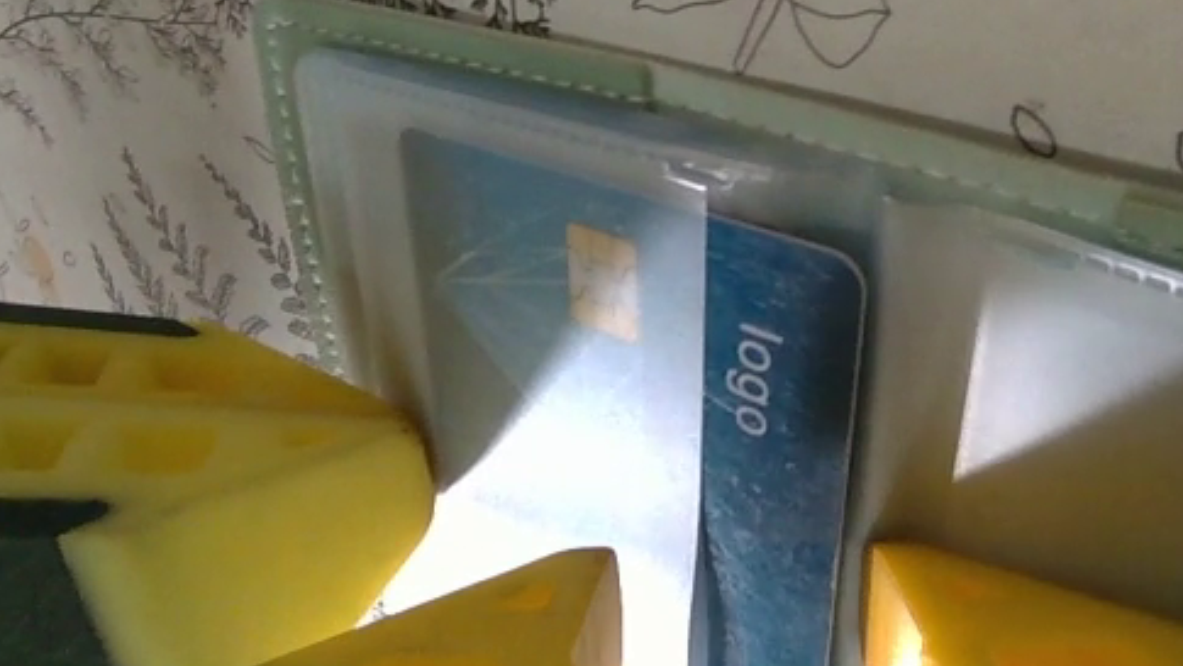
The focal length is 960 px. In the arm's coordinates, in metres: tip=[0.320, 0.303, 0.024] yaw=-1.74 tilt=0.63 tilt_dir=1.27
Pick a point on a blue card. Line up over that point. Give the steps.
Blue card: pixel (776, 447)
Going straight down, the gripper lands at: (772, 564)
Gap right in the picture ≈ 0.001 m
Gap up in the picture ≈ 0.015 m
Picture right, in the arm's axes = (cos(yaw), sin(yaw)) = (cos(-1.74), sin(-1.74)) = (-0.168, -0.986)
Picture up, in the arm's axes = (-sin(yaw), cos(yaw)) = (0.986, -0.168)
Move = gap right × picture right + gap up × picture up = 0.001 × (-0.168, -0.986) + 0.015 × (0.986, -0.168) = (0.015, -0.004) m
New position = tip + move = (0.320, 0.303) + (0.015, -0.004) = (0.335, 0.299) m
Distance to move = √(0.015² + (-0.004)²) = 0.016 m
Lined up before the move (within 0.02 m)? 0.016 < 0.02, so yes
